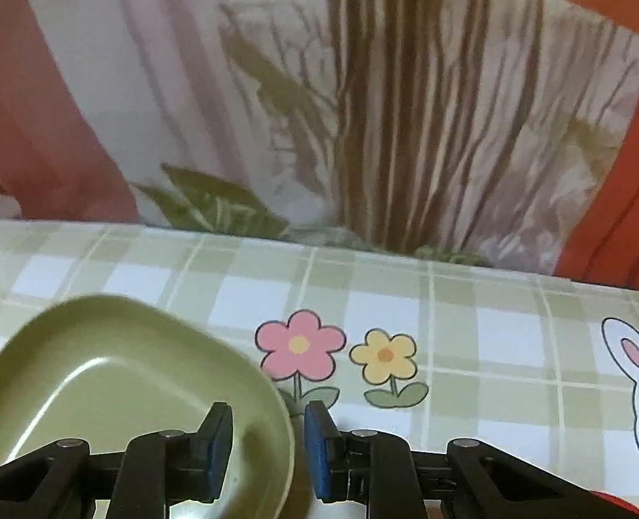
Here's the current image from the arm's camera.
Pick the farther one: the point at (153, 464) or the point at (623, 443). the point at (623, 443)
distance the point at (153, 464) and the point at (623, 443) 0.21 metres
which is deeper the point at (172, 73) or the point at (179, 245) the point at (179, 245)
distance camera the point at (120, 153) 0.26 metres
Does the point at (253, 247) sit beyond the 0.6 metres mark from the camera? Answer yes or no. no
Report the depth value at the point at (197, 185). 0.28 metres
